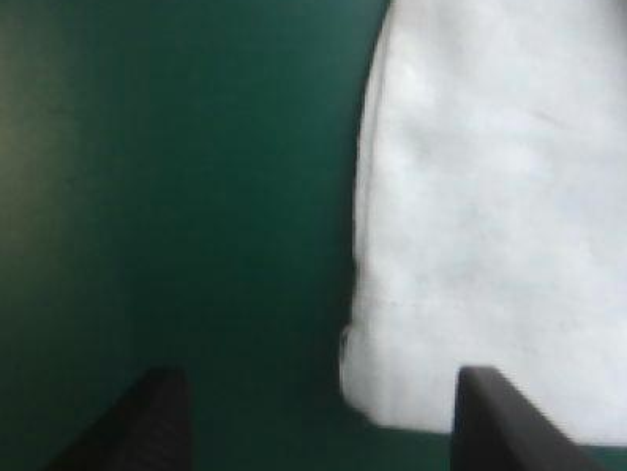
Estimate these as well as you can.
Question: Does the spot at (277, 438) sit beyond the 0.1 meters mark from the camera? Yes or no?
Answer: Yes

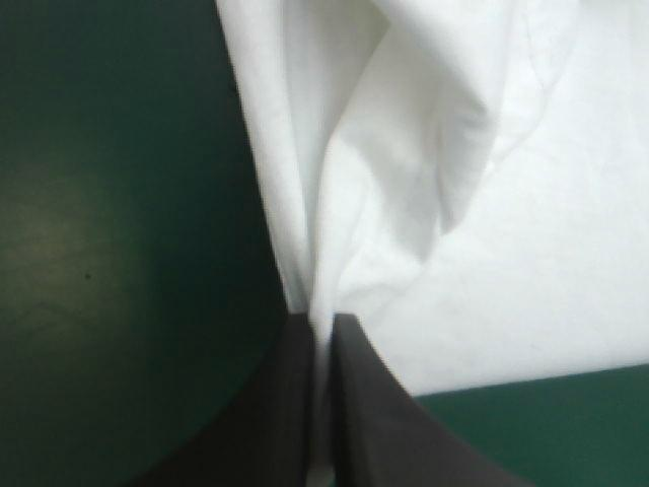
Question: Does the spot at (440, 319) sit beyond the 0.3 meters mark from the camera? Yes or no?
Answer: No

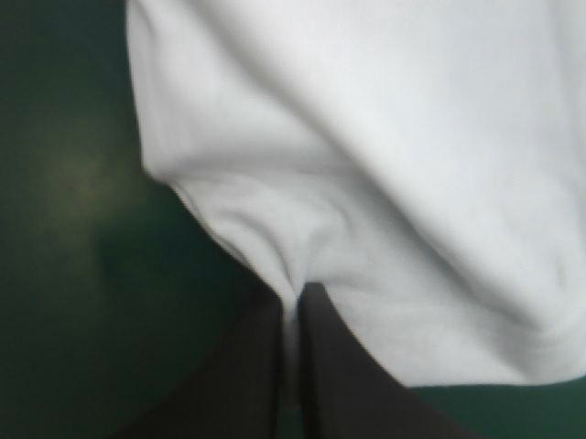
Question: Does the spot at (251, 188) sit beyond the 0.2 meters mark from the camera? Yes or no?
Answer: No

